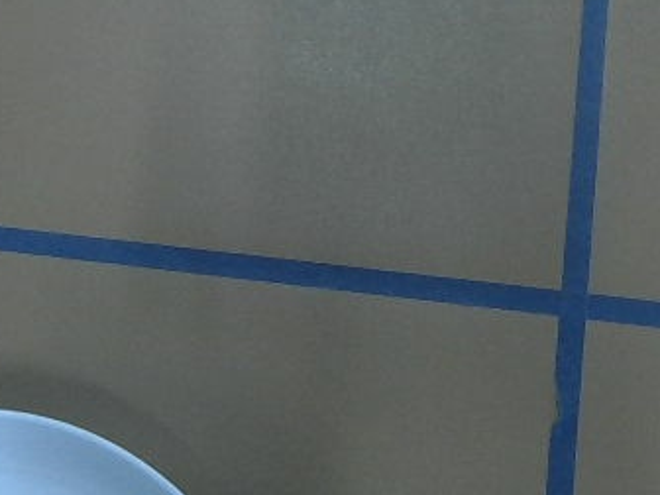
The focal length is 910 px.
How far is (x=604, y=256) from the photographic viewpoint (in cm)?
36.8

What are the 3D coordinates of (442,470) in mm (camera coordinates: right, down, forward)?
(43, 86, 353)

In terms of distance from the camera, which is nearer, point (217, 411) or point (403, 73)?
point (217, 411)

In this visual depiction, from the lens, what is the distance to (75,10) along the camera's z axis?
38.0 centimetres

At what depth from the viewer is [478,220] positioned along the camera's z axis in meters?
0.369

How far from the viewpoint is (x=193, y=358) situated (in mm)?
358

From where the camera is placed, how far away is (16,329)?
0.358 metres

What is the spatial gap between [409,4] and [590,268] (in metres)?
0.131

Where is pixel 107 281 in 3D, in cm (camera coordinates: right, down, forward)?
(-9.0, 1.4, 36.2)

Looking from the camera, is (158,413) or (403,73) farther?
(403,73)

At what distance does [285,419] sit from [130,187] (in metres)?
0.113

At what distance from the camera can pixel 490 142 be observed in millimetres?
375

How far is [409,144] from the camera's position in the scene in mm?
374

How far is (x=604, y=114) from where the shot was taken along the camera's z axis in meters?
0.378

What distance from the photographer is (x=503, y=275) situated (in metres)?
0.366

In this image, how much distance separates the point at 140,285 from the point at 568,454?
17.9 centimetres

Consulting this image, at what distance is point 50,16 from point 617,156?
243mm

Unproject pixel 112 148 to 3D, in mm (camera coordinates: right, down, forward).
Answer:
(-90, -41, 371)

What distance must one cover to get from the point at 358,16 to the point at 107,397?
188 mm
